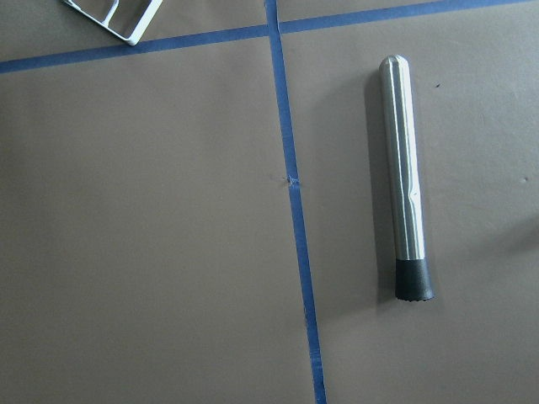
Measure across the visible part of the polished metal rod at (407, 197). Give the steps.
Physical span ≈ 20.5 cm
Edges: (397, 56), (415, 299)
Span in the image = √((415 - 397)² + (299 - 56)²) = 244 px
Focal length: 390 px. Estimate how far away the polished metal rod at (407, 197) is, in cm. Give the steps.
Depth = focal length · physical span / span in the image = 390 · 20.5 / 244 = 32.8 cm
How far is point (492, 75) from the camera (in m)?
0.342
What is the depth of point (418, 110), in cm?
34.5
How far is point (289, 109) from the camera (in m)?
0.345
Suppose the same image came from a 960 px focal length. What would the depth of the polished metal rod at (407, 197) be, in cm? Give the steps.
Depth = focal length · physical span / span in the image = 960 · 20.5 / 244 = 80.7 cm
